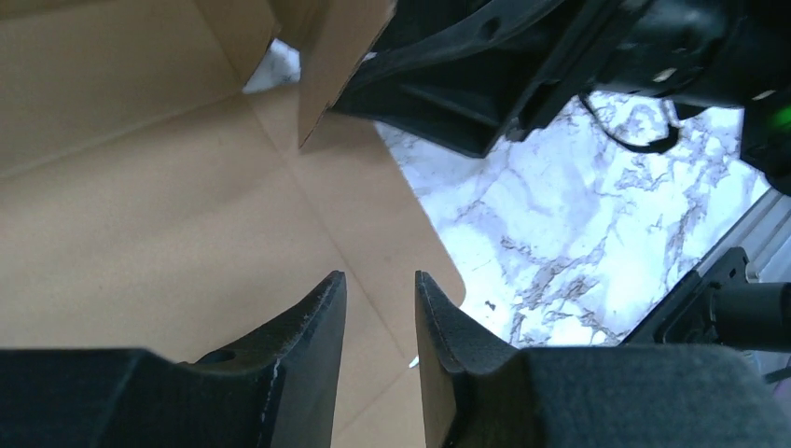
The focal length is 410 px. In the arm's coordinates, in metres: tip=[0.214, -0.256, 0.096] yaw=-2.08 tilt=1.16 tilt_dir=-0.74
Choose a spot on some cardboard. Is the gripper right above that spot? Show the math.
Cardboard: at (179, 219)
Going straight down, the gripper lands at: (316, 293)
Offset right in the picture ≈ -0.070 m
Offset up in the picture ≈ 0.032 m
Picture right, in the arm's axes = (cos(yaw), sin(yaw)) = (cos(-2.08), sin(-2.08)) = (-0.487, -0.873)
Picture up, in the arm's axes = (-sin(yaw), cos(yaw)) = (0.873, -0.487)
Move = offset right × picture right + offset up × picture up = -0.070 × (-0.487, -0.873) + 0.032 × (0.873, -0.487) = (0.062, 0.046) m
New position = tip + move = (0.214, -0.256) + (0.062, 0.046) = (0.276, -0.210) m
Distance to move = √(0.062² + 0.046²) = 0.077 m
Lined up (within 0.02 m)? 0.077 ≥ 0.02, so no
